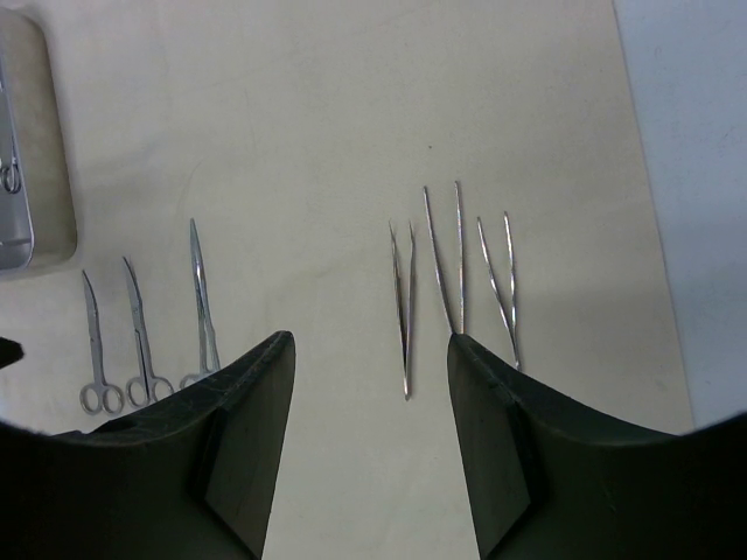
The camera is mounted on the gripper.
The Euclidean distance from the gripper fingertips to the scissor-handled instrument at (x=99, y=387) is 14.8 inches.
